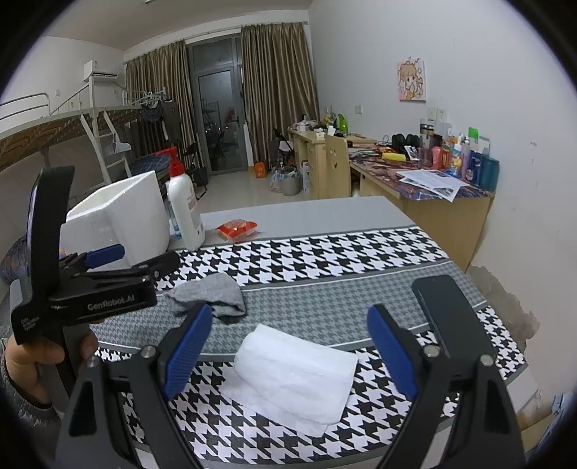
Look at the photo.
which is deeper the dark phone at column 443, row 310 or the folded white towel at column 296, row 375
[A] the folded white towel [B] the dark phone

B

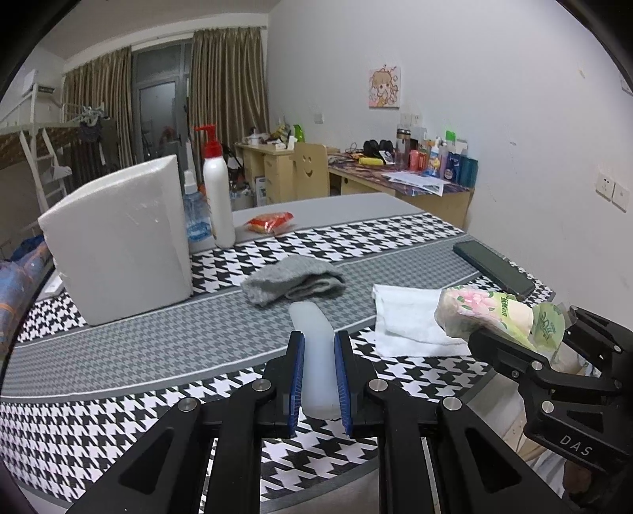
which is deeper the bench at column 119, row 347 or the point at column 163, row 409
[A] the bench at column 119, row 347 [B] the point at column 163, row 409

A

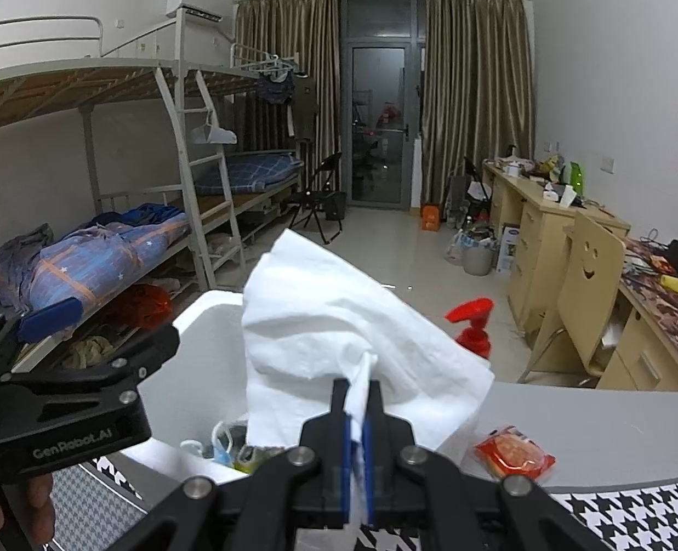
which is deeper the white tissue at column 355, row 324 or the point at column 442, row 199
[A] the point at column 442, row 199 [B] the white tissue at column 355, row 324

A

